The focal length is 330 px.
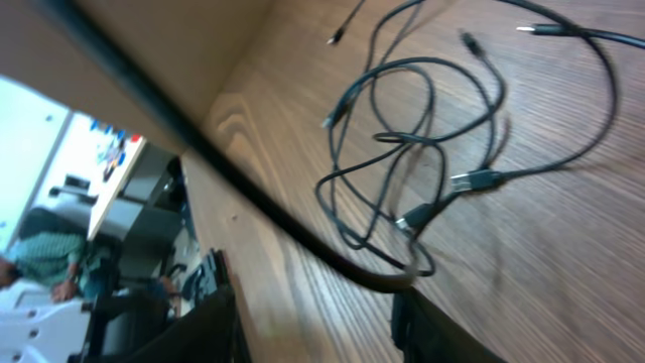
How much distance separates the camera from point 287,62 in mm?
562

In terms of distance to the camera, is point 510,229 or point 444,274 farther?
point 444,274

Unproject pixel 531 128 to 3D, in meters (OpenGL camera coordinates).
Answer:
(0.156, 0.038, -0.238)

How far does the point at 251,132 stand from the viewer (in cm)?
56.9

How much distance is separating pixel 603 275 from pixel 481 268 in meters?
0.067

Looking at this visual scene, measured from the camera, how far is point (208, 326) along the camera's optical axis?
71 mm

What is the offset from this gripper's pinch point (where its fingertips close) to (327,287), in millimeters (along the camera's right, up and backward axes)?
(8, -74, -235)

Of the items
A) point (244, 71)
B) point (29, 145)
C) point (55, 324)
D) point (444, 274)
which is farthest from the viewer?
point (29, 145)

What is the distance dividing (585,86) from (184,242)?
284.5cm

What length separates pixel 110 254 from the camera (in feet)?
7.523

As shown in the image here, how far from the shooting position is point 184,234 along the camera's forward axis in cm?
273.9

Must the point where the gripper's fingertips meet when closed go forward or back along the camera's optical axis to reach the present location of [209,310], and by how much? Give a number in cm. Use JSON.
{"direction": "back", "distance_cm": 2.1}

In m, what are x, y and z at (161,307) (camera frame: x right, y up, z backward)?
(-0.168, -0.135, -0.346)

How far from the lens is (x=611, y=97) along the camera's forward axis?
8.24 inches

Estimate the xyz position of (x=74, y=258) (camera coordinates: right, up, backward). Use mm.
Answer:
(-1591, -506, -2099)

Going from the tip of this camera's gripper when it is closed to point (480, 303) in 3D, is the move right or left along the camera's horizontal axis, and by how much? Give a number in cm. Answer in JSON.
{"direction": "right", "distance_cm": 11.2}

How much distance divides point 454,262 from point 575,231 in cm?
8.0

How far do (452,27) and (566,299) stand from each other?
0.260 m

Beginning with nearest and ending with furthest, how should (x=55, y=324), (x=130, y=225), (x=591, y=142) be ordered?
1. (x=591, y=142)
2. (x=55, y=324)
3. (x=130, y=225)

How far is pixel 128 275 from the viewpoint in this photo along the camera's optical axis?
2710 mm

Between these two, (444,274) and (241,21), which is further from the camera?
(241,21)

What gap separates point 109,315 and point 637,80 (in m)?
0.448

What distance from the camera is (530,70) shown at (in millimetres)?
253

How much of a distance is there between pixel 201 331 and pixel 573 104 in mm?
267

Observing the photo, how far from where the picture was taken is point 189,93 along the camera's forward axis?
29.51 inches

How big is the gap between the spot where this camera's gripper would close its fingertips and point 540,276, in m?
0.180

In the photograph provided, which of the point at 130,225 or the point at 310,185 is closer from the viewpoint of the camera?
the point at 310,185
